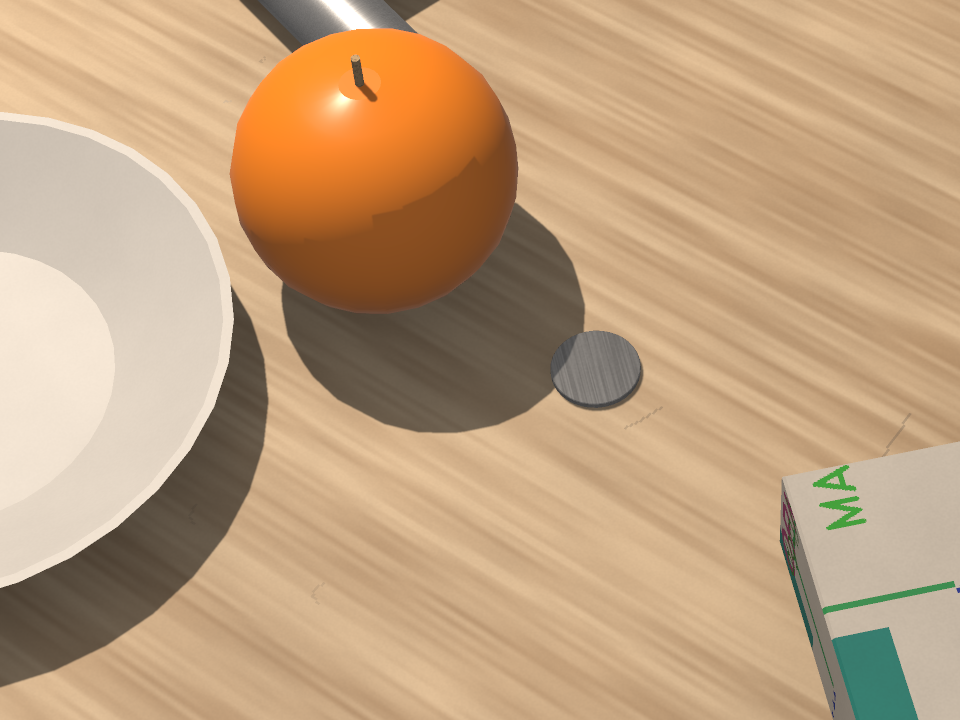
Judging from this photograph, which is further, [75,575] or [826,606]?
[75,575]

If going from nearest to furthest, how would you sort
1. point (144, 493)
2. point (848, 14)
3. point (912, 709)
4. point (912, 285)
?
1. point (912, 709)
2. point (144, 493)
3. point (912, 285)
4. point (848, 14)

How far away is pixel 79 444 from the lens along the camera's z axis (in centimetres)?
72.9

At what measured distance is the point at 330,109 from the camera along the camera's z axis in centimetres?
70.2

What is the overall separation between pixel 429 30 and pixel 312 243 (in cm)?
13.4

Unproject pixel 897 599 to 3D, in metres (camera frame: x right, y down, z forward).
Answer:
(0.103, 0.059, 0.648)

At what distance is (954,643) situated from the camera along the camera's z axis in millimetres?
640

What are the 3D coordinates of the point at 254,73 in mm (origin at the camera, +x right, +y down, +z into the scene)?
(-70, -88, 810)

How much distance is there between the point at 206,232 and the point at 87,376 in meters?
0.053

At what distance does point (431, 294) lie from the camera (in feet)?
2.376

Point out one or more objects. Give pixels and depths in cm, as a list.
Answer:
- coin (595, 369): 73.3 cm

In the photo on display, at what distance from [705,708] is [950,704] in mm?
70

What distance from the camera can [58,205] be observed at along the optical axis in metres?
0.770

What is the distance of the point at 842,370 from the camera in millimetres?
729

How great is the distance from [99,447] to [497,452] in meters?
0.110

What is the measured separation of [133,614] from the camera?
0.701m

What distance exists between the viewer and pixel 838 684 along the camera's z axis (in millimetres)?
647

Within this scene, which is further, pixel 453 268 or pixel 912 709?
pixel 453 268
